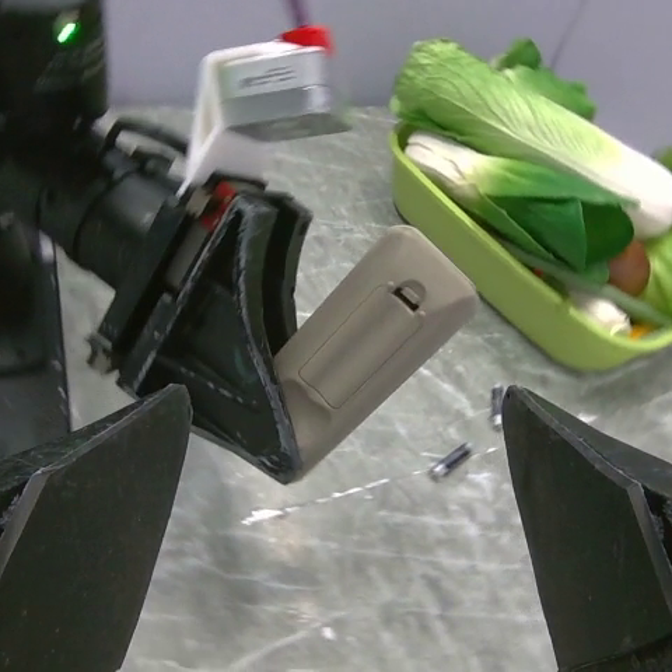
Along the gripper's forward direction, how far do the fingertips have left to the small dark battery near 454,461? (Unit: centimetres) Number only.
12.2

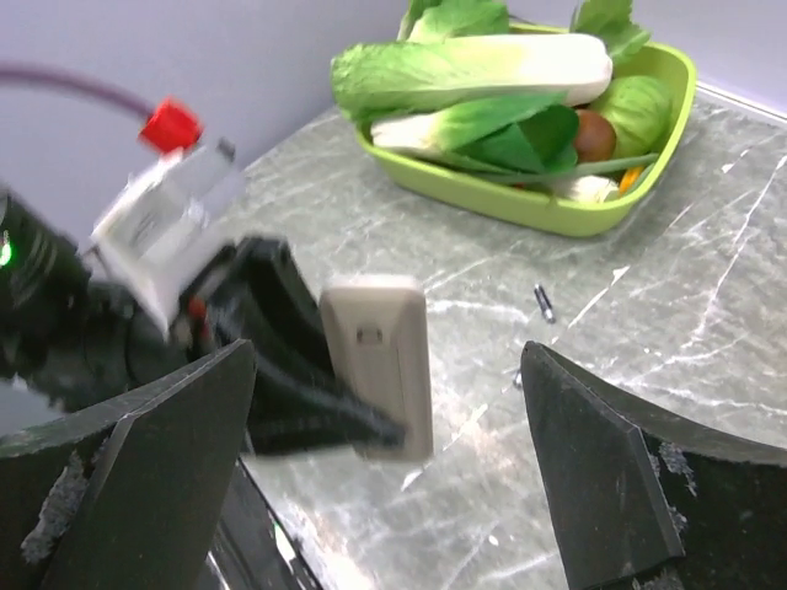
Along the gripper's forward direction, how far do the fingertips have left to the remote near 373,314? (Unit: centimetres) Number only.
4.9

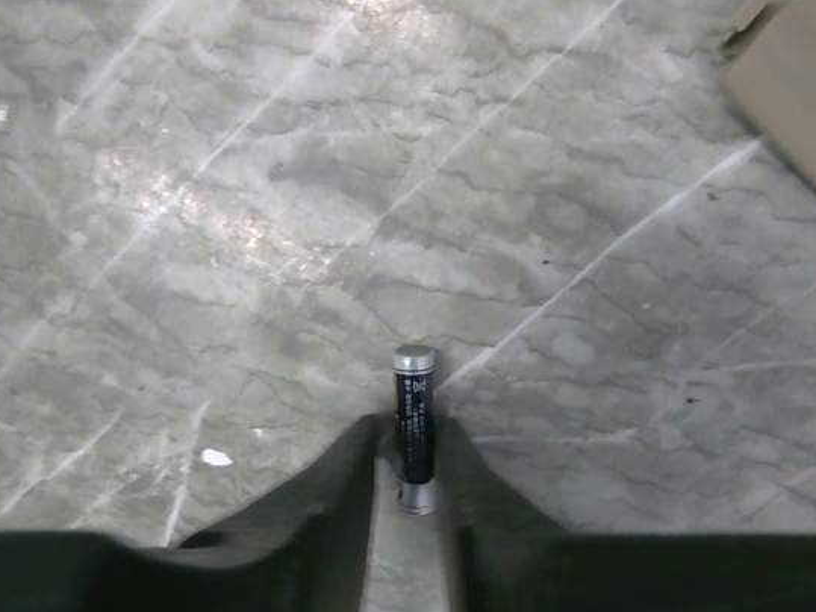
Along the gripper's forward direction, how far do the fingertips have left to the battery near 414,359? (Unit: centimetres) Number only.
0.8

